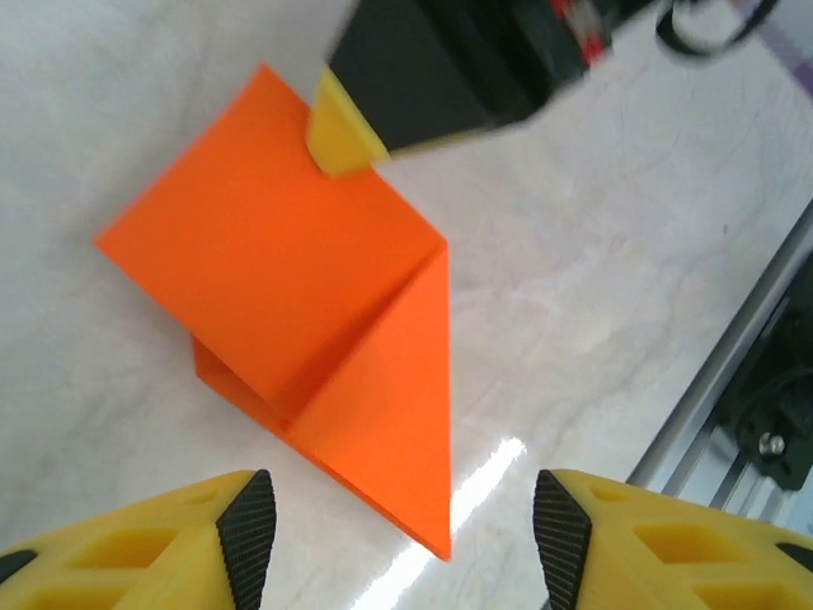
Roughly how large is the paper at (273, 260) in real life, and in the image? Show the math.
True size ≈ 14.5 cm
Opposite edges: (174, 164), (450, 432)
Size in the image = √((450 - 174)² + (432 - 164)²) = 385 px
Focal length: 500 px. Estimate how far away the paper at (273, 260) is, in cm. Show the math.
Depth = focal length · true size / size in the image = 500 · 14.5 / 385 = 18.8 cm
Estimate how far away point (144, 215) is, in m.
0.177
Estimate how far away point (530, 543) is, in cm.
25.1
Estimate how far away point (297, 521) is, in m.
0.219
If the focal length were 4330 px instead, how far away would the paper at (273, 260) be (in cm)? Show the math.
Depth = focal length · true size / size in the image = 4330 · 14.5 / 385 = 163.1 cm
